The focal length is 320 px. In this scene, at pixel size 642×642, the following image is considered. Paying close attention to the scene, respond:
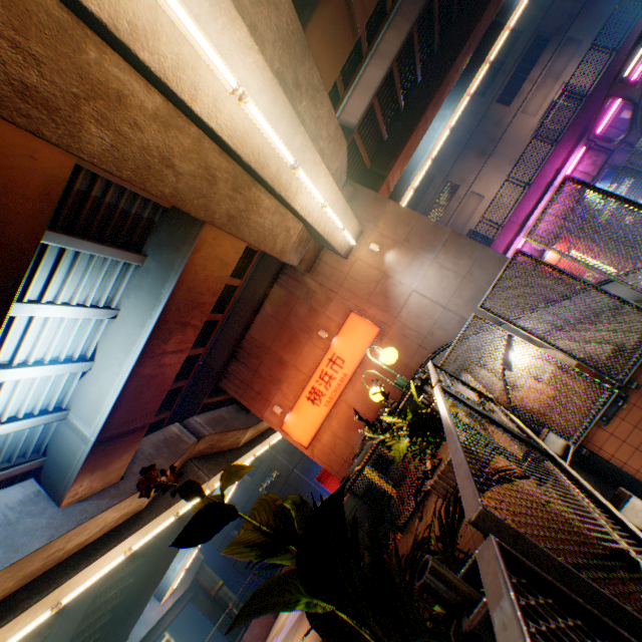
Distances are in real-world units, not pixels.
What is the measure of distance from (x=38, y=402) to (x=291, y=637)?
32.8 feet

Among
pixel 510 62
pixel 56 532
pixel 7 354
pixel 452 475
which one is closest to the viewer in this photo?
pixel 452 475

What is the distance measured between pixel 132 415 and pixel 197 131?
866 centimetres

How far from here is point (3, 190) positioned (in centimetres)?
468

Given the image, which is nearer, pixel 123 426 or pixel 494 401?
pixel 494 401

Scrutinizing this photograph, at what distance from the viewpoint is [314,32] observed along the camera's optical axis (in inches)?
315

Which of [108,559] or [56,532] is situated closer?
[56,532]

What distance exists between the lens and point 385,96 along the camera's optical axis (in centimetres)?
1653

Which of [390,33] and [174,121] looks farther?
[390,33]

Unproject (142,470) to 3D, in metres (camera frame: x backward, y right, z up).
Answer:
(-1.97, -1.09, -0.92)

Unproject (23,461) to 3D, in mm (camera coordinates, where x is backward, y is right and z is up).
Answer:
(-9422, -8730, -4137)

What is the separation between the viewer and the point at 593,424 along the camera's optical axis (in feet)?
17.3

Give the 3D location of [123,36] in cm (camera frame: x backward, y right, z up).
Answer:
(-370, -227, 327)

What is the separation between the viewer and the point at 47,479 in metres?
9.84

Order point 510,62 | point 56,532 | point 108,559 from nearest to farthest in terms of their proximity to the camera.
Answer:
point 56,532 < point 108,559 < point 510,62

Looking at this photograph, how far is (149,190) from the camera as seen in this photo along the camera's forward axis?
18.6ft

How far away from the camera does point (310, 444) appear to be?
15422 mm

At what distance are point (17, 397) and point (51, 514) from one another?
382 centimetres

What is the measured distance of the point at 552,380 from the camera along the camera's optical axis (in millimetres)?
5445

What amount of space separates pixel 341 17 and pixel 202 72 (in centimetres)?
627

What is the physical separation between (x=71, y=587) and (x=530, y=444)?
44.8 ft

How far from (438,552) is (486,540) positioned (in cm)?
75

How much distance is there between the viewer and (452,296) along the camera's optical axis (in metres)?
13.8
